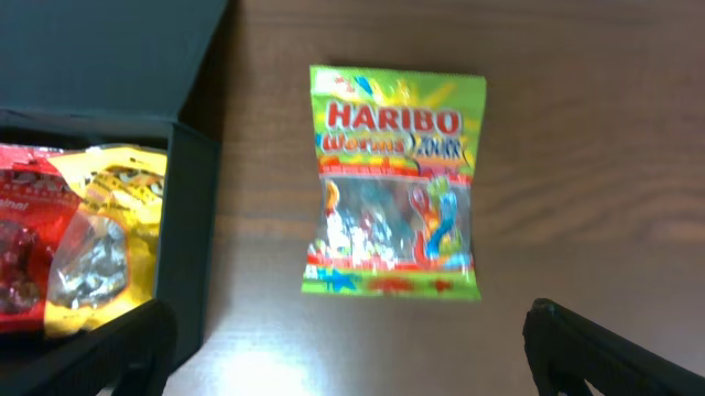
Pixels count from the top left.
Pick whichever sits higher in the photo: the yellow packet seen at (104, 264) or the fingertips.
the yellow packet seen at (104, 264)

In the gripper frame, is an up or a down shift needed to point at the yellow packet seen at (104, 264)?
down

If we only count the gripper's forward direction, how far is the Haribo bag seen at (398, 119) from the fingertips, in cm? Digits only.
21.6

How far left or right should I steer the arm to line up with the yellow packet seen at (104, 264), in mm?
left: 185

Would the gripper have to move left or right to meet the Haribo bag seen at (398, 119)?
right

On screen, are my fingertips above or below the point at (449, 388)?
above

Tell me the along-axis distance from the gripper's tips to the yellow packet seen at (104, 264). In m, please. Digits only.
0.147

